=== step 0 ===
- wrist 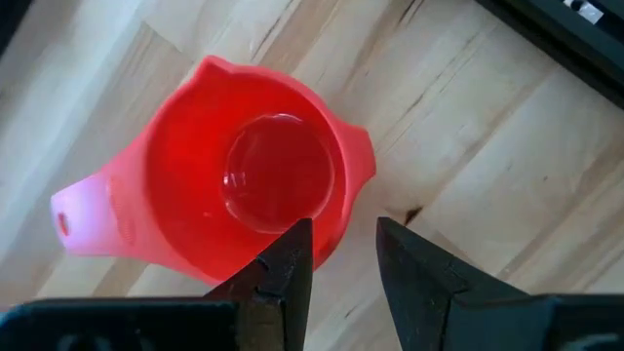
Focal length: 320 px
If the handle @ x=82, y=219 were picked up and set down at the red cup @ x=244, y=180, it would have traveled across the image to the right.
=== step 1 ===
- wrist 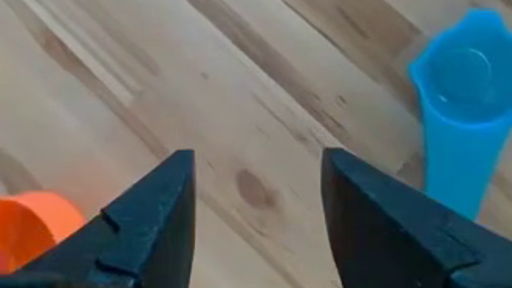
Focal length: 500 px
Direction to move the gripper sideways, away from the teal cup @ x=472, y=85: left.
